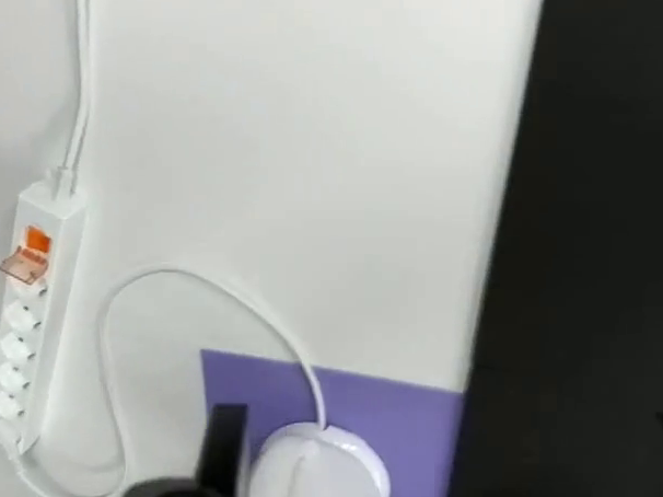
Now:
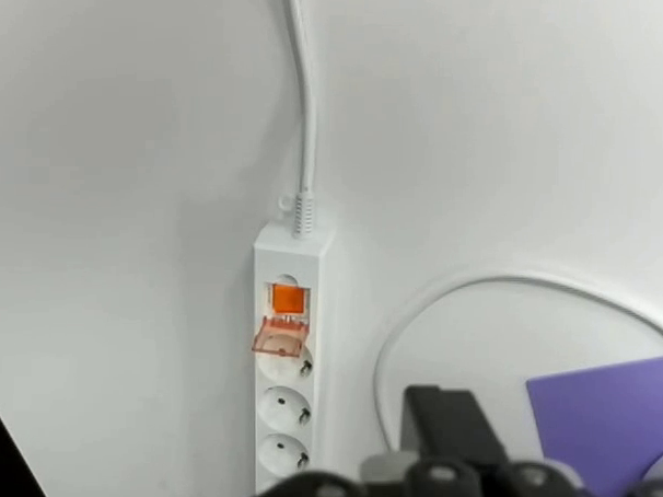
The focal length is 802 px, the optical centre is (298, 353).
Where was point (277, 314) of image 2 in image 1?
[28, 248]
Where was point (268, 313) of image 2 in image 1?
[22, 245]
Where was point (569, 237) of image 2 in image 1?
[241, 262]
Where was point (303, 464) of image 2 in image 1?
[33, 359]
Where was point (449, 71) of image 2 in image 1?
[180, 124]
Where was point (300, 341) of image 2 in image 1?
[39, 272]
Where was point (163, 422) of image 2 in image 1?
out of view
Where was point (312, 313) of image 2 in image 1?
[52, 256]
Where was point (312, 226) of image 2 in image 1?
[67, 194]
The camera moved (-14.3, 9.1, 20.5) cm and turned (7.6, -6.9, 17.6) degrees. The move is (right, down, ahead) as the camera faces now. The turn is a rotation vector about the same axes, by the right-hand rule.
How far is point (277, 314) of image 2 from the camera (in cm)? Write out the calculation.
Same point in image 1: (28, 248)
Lens distortion: small
With the camera's turn undone = (28, 248) rotated by (-7.6, 6.9, -17.6) degrees = (129, 424)
Parallax in x = 129 − 277 = -148 px
Pixels from centre = 129 − 298 = -169 px
Depth = (focal length × move right − pixels from centre × move ahead) / parallax = (802 × (-14.3) − (-169) × 20.5) / (-148) = (-11468.6 − (-3464.5)) / (-148) = -8004.1 / (-148) = 54.1 cm
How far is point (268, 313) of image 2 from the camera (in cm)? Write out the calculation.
Same point in image 1: (22, 245)
Lens distortion: small
With the camera's turn undone = (22, 245) rotated by (-7.6, 6.9, -17.6) degrees = (123, 423)
Parallax in x = 123 − 268 = -145 px
Pixels from centre = 123 − 298 = -175 px
Depth = (focal length × move right − pixels from centre × move ahead) / parallax = (802 × (-14.3) − (-175) × 20.5) / (-145) = (-11468.6 − (-3587.5)) / (-145) = -7881.1 / (-145) = 54.4 cm
